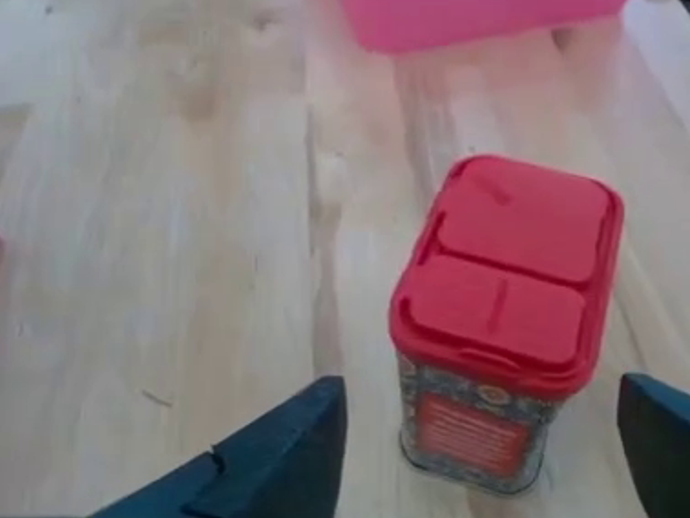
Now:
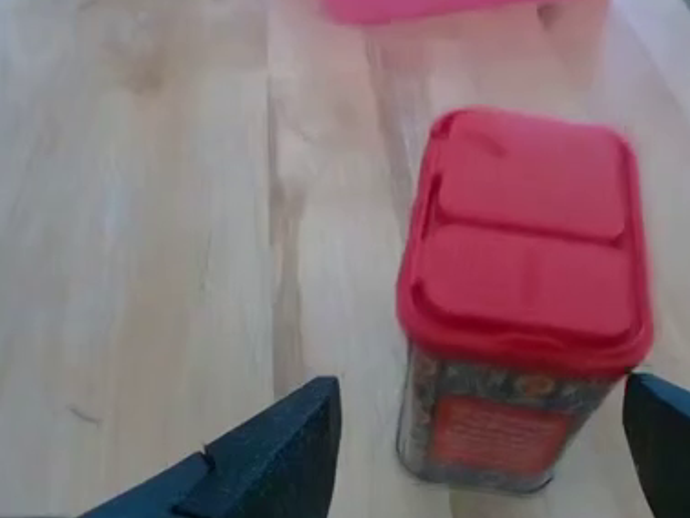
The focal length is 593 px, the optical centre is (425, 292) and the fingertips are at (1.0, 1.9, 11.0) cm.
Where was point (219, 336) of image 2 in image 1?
[268, 334]
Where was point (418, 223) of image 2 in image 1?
[419, 251]
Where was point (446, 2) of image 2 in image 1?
[468, 31]
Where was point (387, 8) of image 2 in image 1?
[415, 37]
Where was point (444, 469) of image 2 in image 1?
[434, 459]
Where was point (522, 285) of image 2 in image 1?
[490, 311]
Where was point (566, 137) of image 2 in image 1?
[561, 185]
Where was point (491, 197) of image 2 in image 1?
[482, 237]
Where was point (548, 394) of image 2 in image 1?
[506, 405]
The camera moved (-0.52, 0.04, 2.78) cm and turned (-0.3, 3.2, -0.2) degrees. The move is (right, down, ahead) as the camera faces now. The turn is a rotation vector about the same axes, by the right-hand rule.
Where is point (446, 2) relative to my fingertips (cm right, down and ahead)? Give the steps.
Same point in image 1: (468, 31)
Lens distortion: small
Without the rotation = (468, 31) rotated by (0.3, -3.2, 0.2) degrees = (436, 28)
Parallax in y = 28 - 2 = 26 px
Pixels from centre = 28 - 292 = -264 px
Depth = (focal length · move down - pixels from centre · move ahead) / parallax = (593 · 0.04 - (-264) · 2.78) / 26 = (23.72 - (-733.92)) / 26 = 757.64 / 26 = 29.1 cm
Right of the camera = (x - centre x) · depth / focal length = (446 - 425) · 29.1 / 593 = 1.0 cm
Down from the camera = (y - centre y) · depth / focal length = (2 - 292) · 29.1 / 593 = -14.2 cm
Offset = (right, down, depth) - fingertips = (1.0, -14.2, 29.1) - (1.0, 1.9, 11.0) = (0.0, -16.1, 18.1) cm
Is that point where the fingertips would close? no
